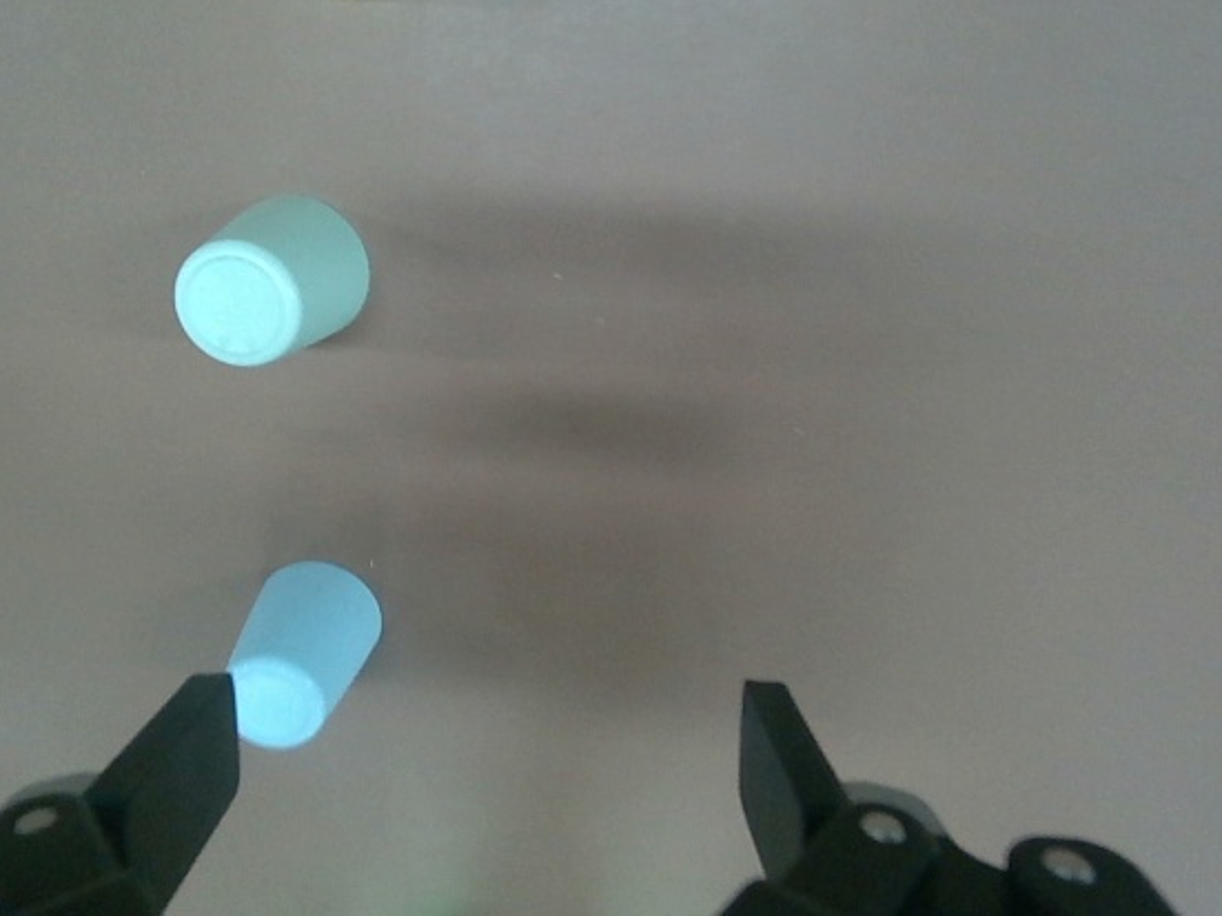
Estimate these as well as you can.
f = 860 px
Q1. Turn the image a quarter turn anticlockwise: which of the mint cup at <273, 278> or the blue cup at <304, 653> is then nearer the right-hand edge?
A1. the blue cup

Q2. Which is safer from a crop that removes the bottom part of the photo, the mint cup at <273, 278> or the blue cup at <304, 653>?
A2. the mint cup

